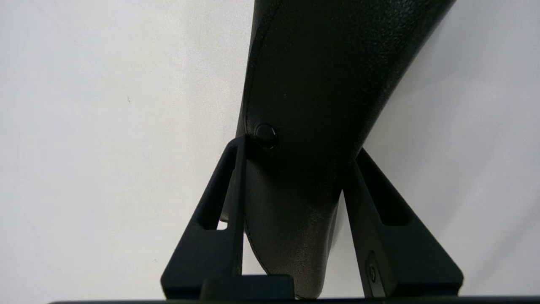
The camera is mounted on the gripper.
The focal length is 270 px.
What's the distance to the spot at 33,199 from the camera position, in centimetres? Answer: 21.9 cm
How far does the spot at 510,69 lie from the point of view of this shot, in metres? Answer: 0.111 m
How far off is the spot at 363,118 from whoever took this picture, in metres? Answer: 0.085 m
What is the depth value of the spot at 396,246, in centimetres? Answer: 6.6 cm
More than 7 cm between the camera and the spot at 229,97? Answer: yep
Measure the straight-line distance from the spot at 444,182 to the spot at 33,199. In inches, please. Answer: 11.6 in
